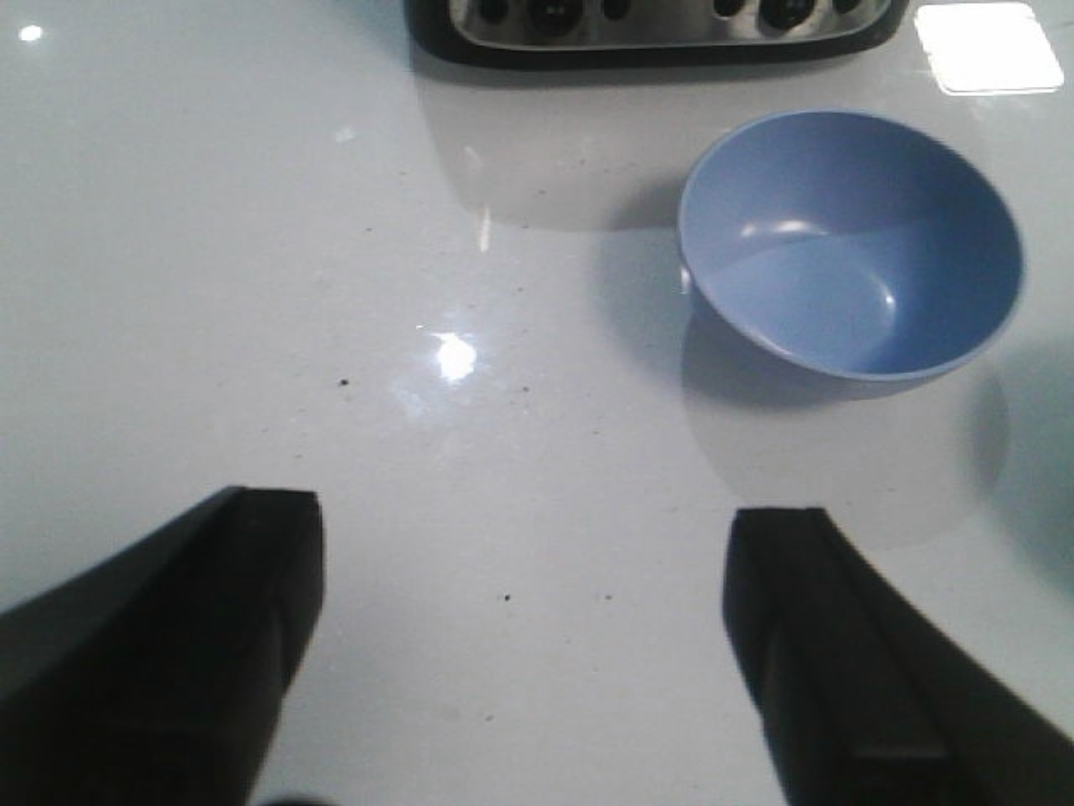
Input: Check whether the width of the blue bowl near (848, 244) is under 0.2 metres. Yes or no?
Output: Yes
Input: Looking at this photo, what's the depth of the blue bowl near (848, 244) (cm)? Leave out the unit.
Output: 38.5
